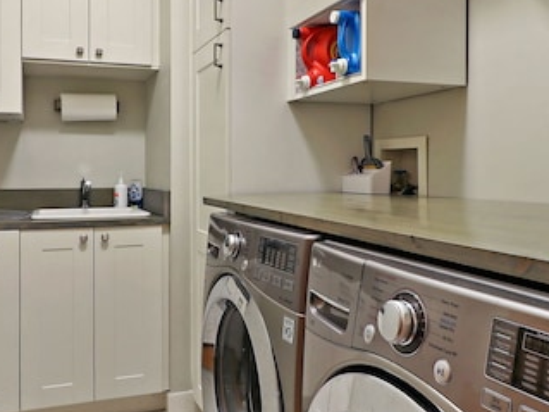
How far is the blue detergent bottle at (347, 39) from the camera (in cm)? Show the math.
Endpoints: (344, 9), (346, 76)
True span ≈ 21.2 cm
Span in the image = √((346 − 344)² + (76 − 9)²) = 67 px
Focal length ≈ 520 px
Distance from the camera = focal length × true span ÷ span in the image = 520 × 21.2 ÷ 67 = 164.5 cm
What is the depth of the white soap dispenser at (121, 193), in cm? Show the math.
Endpoints: (121, 174), (120, 208)
True span ≈ 18.2 cm
Span in the image = √((121 − 120)² + (208 − 174)²) = 34 px
Distance from the camera = focal length × true span ÷ span in the image = 520 × 18.2 ÷ 34 = 278.4 cm
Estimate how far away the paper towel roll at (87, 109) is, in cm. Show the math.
Endpoints: (56, 107), (118, 107)
True span ≈ 33.0 cm
Span in the image = 118 − 56 = 62 px
Distance from the camera = focal length × true span ÷ span in the image = 520 × 33.0 ÷ 62 = 276.8 cm
